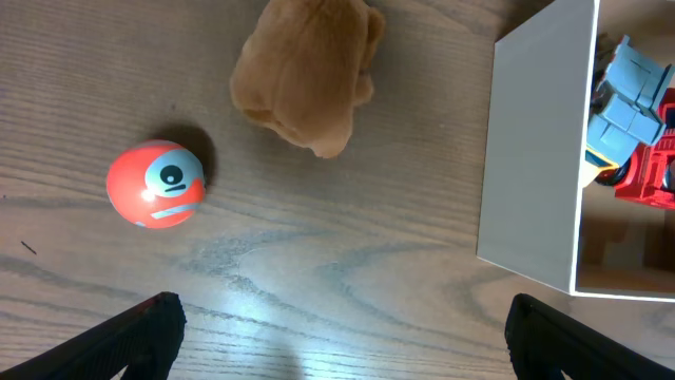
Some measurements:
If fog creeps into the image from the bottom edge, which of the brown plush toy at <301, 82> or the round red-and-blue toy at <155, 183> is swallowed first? the round red-and-blue toy
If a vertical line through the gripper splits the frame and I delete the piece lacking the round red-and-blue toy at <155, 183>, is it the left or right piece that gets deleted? right
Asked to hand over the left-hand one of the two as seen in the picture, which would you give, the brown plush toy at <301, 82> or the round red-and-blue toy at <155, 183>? the round red-and-blue toy
